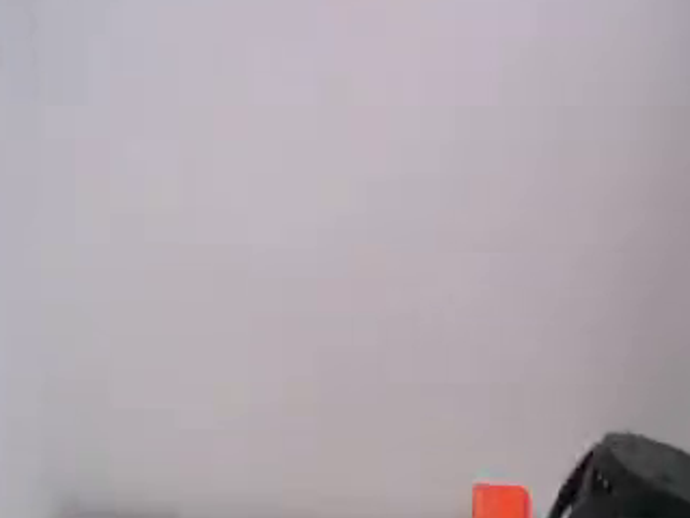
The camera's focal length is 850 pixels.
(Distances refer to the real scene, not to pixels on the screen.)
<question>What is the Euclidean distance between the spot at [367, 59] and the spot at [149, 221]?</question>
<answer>11.3in</answer>
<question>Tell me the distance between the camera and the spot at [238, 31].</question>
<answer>34.8in</answer>
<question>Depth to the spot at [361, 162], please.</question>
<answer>35.5in</answer>
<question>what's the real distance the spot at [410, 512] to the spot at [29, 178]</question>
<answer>21.8in</answer>
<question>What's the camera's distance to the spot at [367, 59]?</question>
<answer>34.5in</answer>
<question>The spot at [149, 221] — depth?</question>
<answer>36.9in</answer>
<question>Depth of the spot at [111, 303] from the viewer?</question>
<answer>37.9in</answer>
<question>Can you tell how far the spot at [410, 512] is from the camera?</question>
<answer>38.8in</answer>
